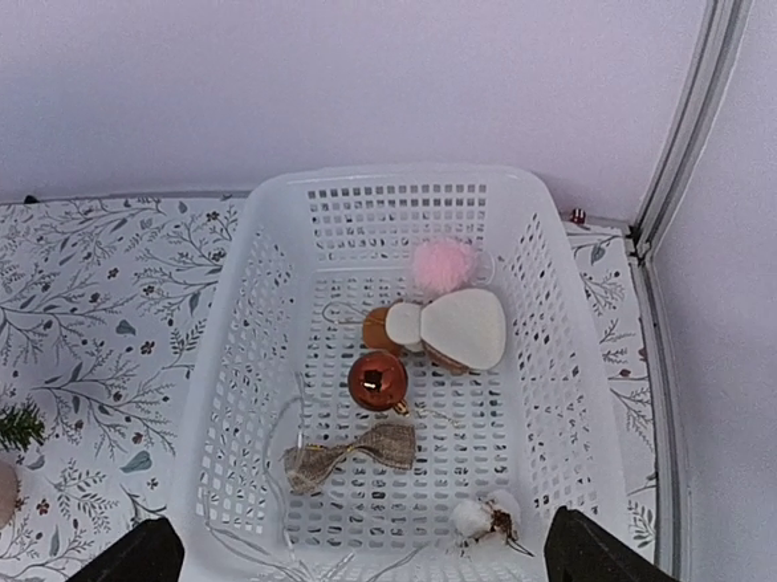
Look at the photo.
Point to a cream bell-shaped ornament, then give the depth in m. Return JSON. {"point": [462, 329], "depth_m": 0.376}
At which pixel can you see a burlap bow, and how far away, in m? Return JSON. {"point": [387, 446], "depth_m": 0.343}
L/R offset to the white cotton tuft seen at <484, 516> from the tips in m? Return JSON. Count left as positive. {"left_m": -0.088}
